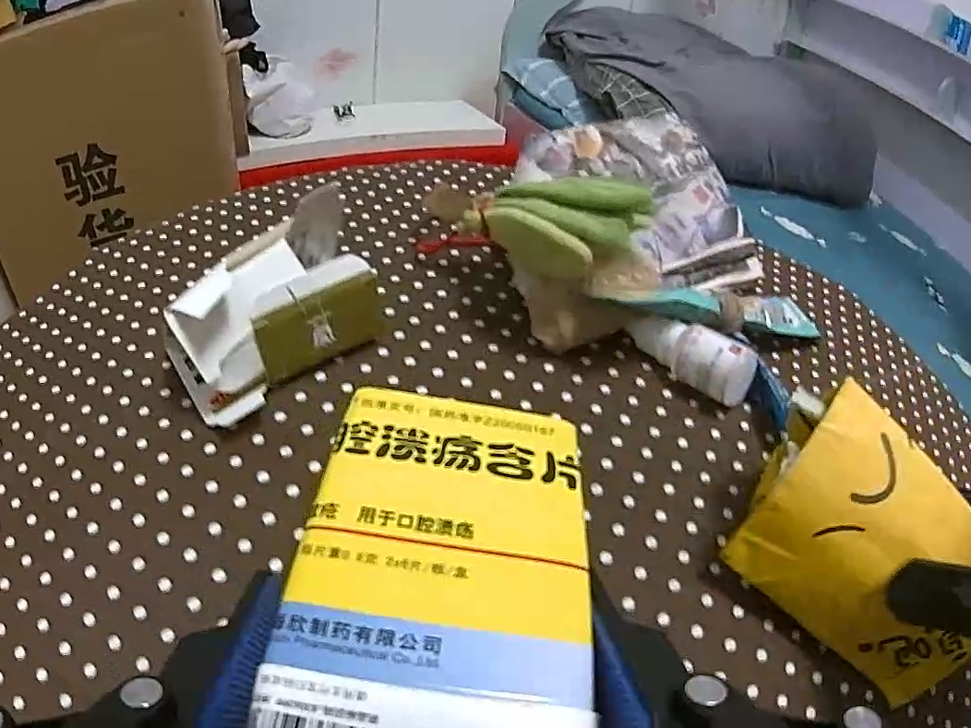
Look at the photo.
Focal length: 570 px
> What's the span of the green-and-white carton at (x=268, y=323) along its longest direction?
Approx. 7.6 cm
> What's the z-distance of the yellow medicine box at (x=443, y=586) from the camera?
Approx. 9.9 cm
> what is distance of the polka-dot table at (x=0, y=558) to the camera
Approx. 15.1 cm
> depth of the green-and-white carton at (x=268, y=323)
Approx. 18.6 cm
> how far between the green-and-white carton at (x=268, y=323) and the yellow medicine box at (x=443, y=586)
Approx. 12.2 cm
